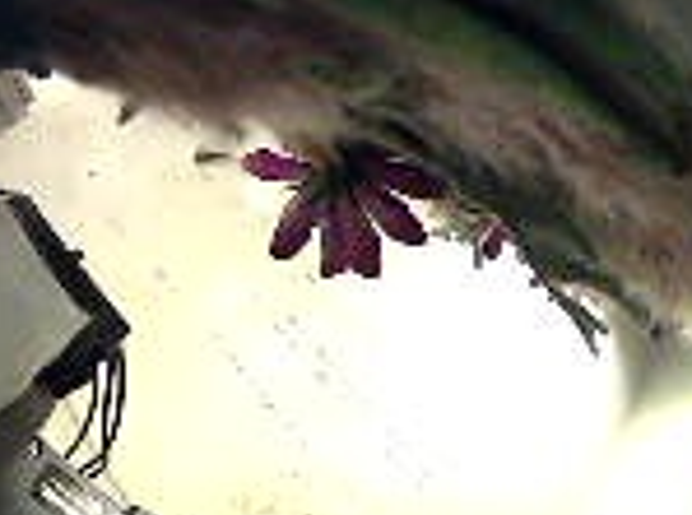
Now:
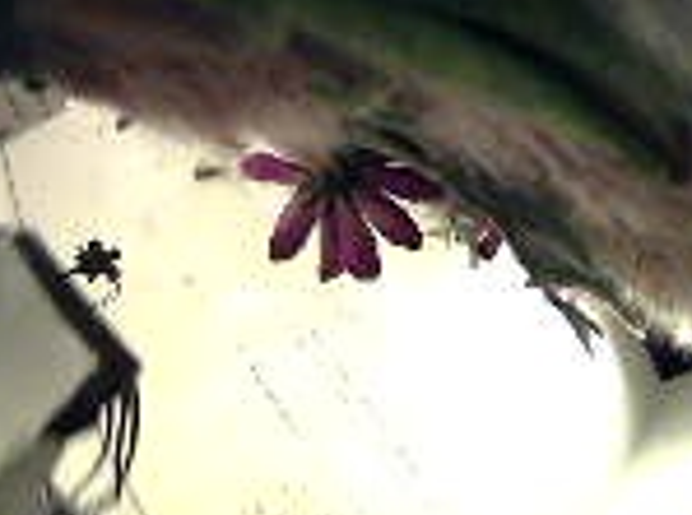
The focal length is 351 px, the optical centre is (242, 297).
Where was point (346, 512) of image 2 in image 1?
[336, 496]
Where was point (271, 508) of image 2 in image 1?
[262, 498]
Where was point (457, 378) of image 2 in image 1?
[443, 352]
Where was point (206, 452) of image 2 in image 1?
[191, 444]
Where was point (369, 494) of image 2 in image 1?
[359, 476]
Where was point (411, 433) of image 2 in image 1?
[398, 412]
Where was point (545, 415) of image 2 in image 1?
[537, 384]
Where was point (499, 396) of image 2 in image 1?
[488, 368]
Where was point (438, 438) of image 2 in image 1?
[427, 415]
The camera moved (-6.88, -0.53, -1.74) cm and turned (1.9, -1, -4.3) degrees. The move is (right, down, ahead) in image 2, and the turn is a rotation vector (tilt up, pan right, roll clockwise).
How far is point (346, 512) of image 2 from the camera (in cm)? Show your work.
In image 1: (336, 496)
Lens distortion: too large to triangulate
Depth by eye ~ 104.6 cm
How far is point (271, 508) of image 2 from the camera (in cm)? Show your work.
In image 1: (262, 498)
Lens distortion: too large to triangulate
Depth by eye ~ 105.7 cm
